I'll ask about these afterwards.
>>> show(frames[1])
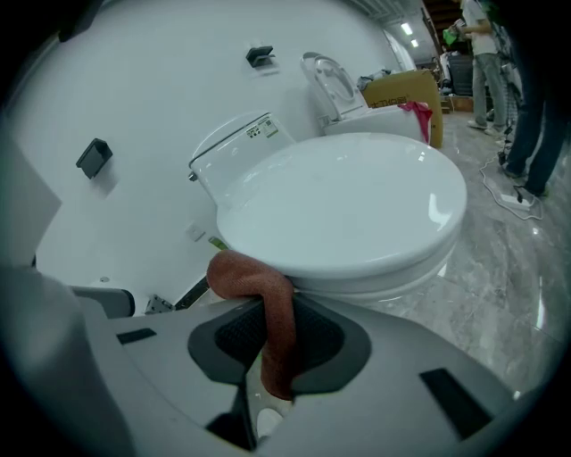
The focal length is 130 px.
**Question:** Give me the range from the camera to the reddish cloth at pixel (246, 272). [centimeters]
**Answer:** About 9.9 centimeters

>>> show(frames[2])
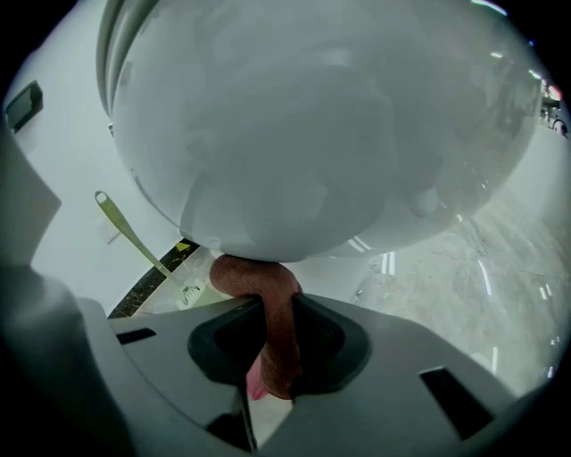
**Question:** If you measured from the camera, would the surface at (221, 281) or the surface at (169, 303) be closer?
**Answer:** The surface at (221, 281)

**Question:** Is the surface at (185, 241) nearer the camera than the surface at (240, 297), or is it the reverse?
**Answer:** The surface at (240, 297)

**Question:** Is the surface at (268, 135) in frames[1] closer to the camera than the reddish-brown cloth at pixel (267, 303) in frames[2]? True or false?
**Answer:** False

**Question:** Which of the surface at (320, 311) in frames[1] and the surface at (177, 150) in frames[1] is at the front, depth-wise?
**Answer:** The surface at (320, 311) in frames[1]

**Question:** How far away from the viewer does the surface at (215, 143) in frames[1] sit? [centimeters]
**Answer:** About 39.8 centimeters

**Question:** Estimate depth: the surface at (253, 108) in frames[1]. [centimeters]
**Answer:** About 64.9 centimeters

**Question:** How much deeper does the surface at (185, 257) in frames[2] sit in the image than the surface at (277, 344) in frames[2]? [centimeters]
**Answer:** About 50.3 centimeters

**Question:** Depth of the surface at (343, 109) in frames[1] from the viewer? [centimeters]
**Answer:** About 64.0 centimeters

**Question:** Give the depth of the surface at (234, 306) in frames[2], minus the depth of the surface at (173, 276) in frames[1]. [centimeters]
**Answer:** -61.9 centimeters

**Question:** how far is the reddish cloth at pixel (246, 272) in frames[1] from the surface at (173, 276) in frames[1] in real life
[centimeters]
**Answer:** About 95.3 centimeters

